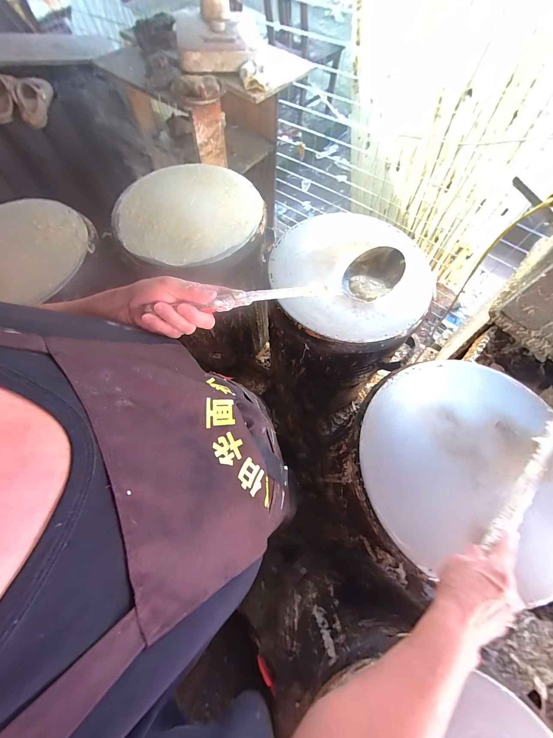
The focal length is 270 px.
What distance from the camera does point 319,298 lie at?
0.577 m

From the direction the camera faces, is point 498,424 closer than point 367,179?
Yes

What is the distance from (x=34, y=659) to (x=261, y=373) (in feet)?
3.549

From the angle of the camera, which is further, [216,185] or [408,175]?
[408,175]

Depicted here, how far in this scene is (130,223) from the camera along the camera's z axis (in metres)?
0.670

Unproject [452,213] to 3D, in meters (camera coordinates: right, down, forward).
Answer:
(0.839, -0.745, 1.265)

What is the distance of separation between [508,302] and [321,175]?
1.045 metres

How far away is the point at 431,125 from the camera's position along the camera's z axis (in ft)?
3.514

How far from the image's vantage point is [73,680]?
139 mm

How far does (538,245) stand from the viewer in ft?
2.673

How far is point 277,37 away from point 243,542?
8.695 ft

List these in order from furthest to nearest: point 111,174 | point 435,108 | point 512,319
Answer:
point 111,174, point 435,108, point 512,319

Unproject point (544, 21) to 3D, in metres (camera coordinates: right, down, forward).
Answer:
(0.705, -0.915, 0.680)

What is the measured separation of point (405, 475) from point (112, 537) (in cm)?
43.1

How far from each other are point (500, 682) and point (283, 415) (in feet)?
3.010

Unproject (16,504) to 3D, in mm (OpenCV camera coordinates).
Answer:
(-136, 70, 146)

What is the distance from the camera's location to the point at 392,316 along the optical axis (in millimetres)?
577

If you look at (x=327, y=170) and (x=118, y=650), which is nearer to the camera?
(x=118, y=650)

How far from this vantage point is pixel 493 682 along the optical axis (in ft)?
1.187

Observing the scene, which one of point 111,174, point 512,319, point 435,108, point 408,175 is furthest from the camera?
point 408,175

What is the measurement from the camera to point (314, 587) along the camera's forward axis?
2.193 feet

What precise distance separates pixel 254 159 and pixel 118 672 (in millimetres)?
1376

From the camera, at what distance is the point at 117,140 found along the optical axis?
49.9 centimetres
